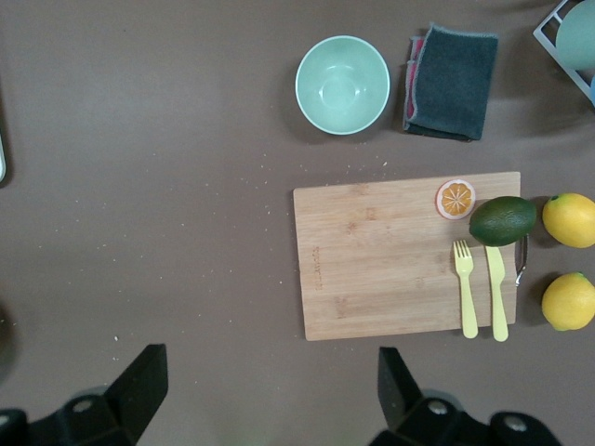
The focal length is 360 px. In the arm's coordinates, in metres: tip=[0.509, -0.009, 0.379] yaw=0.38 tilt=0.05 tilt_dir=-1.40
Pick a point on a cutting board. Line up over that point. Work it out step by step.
Cutting board: pixel (378, 276)
Where the gripper would land: (292, 223)
Error right in the picture ≈ 0.128 m
Error up in the picture ≈ -0.080 m
Picture right, in the arm's axes = (cos(yaw), sin(yaw)) = (cos(0.38), sin(0.38)) = (0.929, 0.371)
Picture up, in the arm's axes = (-sin(yaw), cos(yaw)) = (-0.371, 0.929)
Move = error right · picture right + error up · picture up = 0.128 · (0.929, 0.371) + (-0.080) · (-0.371, 0.929) = (0.149, -0.027) m
Target = tip + move = (0.509, -0.009) + (0.149, -0.027) = (0.658, -0.036) m
Distance to move = √(0.149² + (-0.027)²) = 0.151 m
Lined up already (within 0.02 m)? 0.151 ≥ 0.02, so no
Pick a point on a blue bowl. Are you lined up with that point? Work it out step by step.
Blue bowl: pixel (341, 79)
Where the gripper would land: (292, 223)
Error right in the picture ≈ 0.071 m
Error up in the picture ≈ 0.201 m
Picture right, in the arm's axes = (cos(yaw), sin(yaw)) = (cos(0.38), sin(0.38)) = (0.929, 0.371)
Picture up, in the arm's axes = (-sin(yaw), cos(yaw)) = (-0.371, 0.929)
Move = error right · picture right + error up · picture up = 0.071 · (0.929, 0.371) + 0.201 · (-0.371, 0.929) = (-0.009, 0.213) m
Target = tip + move = (0.509, -0.009) + (-0.009, 0.213) = (0.500, 0.204) m
Distance to move = √((-0.009)² + 0.213²) = 0.213 m
Lined up (within 0.02 m)? 0.213 ≥ 0.02, so no
